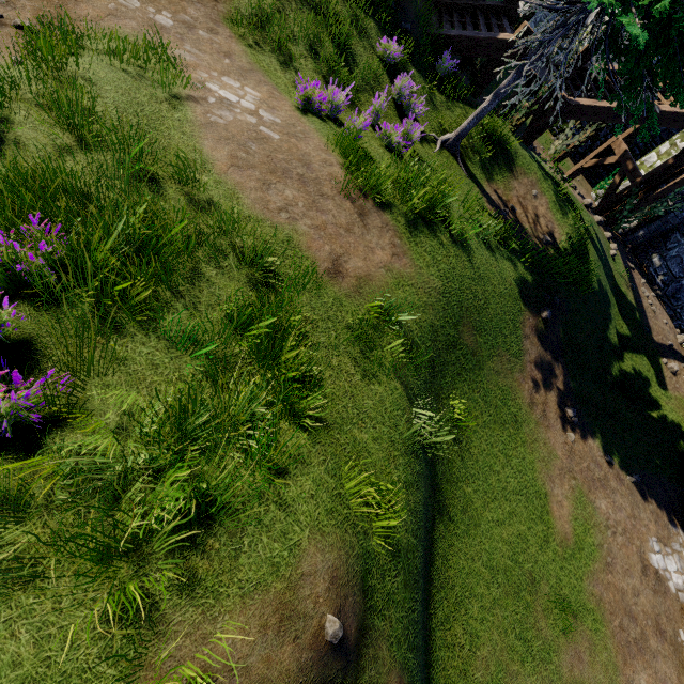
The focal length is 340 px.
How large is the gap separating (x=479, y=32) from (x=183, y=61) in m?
9.49

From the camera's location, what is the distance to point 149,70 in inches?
211

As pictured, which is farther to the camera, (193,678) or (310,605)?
(310,605)

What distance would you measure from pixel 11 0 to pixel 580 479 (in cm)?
1302

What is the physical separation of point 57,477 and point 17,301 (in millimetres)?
1426

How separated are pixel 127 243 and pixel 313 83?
16.5ft

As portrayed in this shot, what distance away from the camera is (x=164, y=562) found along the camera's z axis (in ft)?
7.56

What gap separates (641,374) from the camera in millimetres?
11047

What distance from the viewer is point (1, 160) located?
3.38 meters

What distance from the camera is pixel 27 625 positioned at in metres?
2.08

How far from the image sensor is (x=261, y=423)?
10.2 feet

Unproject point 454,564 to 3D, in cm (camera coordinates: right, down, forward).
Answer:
(167, 331, 507)

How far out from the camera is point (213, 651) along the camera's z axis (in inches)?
88.4

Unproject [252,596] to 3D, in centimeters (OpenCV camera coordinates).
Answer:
(-64, 184, 246)

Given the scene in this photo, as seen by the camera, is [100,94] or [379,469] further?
[100,94]

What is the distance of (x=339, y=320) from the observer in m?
4.58

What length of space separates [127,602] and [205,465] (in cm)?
92

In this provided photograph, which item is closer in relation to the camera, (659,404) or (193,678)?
(193,678)

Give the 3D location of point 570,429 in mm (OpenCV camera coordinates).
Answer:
(5293, 2021, 7934)

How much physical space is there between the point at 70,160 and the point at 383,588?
18.7ft

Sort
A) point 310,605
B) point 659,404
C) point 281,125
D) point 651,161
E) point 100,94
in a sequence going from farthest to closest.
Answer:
point 651,161, point 659,404, point 281,125, point 100,94, point 310,605

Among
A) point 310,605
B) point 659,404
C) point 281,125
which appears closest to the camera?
point 310,605

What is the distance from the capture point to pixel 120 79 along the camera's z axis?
189 inches
